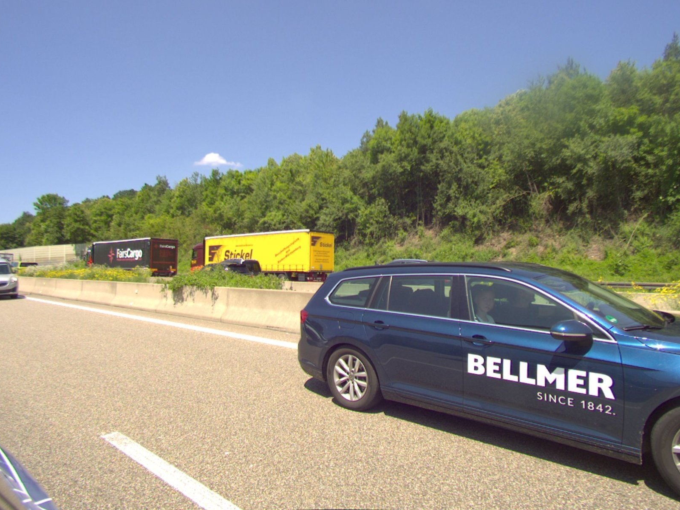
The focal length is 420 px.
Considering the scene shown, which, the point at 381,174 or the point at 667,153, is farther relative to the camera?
the point at 381,174

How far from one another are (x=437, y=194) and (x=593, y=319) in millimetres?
38082

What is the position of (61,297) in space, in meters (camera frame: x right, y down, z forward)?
(-12.21, 1.80, 18.75)

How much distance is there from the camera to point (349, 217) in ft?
143

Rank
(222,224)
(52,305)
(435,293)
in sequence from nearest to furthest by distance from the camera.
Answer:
(435,293), (52,305), (222,224)

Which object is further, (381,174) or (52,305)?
(381,174)

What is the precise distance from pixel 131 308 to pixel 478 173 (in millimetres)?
30901

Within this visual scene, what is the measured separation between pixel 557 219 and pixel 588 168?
17.0 ft

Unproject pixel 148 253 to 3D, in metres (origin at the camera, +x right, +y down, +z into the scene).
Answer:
(-17.18, -0.14, 38.15)

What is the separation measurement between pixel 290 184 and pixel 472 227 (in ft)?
88.8

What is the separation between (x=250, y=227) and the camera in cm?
6048

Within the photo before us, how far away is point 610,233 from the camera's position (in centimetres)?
3009

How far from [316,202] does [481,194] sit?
18079 millimetres

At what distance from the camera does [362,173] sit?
149 ft

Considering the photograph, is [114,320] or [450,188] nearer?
[114,320]

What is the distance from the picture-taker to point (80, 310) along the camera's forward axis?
14.4m

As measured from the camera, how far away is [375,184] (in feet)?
146

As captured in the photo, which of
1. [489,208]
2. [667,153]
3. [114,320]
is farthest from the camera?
[489,208]

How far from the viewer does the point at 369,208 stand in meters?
43.7

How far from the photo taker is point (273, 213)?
52.9 meters

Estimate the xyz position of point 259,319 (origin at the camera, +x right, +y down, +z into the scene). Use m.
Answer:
(-1.82, 1.42, 9.58)

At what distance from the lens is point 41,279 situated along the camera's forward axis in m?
21.8

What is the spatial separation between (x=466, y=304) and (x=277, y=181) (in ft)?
207
